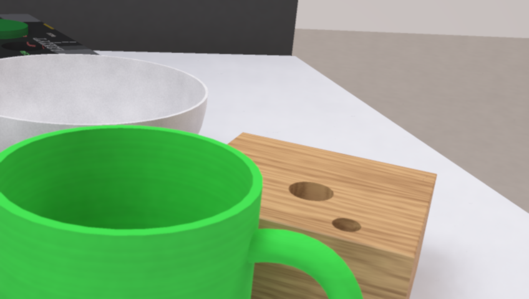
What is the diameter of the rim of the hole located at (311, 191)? ~0.8 inches.
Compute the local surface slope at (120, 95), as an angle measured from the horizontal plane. ~69 deg.
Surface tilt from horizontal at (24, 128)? ~87 deg.
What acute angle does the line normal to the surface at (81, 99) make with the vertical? ~66 deg.
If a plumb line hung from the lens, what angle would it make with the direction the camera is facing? ~69 deg.
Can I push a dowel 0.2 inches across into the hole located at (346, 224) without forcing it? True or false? True.
